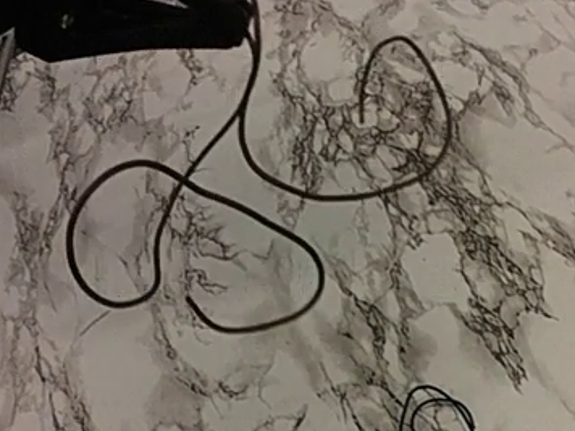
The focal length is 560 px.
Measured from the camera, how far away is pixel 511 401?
30.5 cm

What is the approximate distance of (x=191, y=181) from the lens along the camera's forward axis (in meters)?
0.451

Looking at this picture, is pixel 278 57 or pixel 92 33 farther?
pixel 278 57

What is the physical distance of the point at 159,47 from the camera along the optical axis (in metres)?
0.191

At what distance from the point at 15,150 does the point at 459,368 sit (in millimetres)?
460

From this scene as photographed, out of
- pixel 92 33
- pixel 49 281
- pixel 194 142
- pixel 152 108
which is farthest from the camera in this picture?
pixel 152 108

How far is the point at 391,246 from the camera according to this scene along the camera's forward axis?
38.5cm

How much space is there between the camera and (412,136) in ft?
1.463

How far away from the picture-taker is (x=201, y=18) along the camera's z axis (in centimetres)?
18.1

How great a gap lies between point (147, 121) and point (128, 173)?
0.207 feet

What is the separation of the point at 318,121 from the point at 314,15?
0.169 m

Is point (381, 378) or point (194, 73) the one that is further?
point (194, 73)

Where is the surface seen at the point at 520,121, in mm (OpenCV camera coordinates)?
(195, -83, 441)

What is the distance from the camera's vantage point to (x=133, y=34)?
0.189 m

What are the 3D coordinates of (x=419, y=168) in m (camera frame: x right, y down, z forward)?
(0.101, -0.037, 0.424)

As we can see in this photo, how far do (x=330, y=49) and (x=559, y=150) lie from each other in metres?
0.239

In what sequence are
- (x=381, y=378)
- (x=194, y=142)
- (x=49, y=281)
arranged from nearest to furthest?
(x=381, y=378) < (x=49, y=281) < (x=194, y=142)

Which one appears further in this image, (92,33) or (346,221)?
(346,221)

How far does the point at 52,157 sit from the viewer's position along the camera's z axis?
501 mm

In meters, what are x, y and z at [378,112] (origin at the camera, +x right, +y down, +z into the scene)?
(0.076, -0.089, 0.467)

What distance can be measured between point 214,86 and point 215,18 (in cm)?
35.0

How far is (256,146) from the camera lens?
464mm

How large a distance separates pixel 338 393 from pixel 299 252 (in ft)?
0.352
